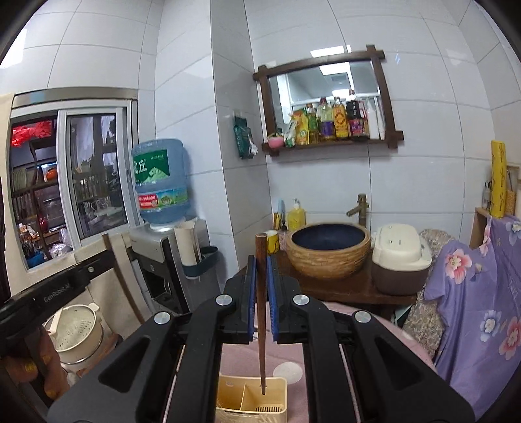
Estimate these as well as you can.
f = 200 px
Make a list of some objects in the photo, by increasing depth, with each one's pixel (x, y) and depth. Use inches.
- white and brown container: [402, 259]; 19.6 in
- blue water bottle: [161, 187]; 30.8 in
- gray water dispenser: [179, 288]; 31.9 in
- brass faucet: [361, 209]; 35.2 in
- wood framed mirror: [287, 88]; 39.5 in
- yellow soap bottle: [296, 216]; 43.1 in

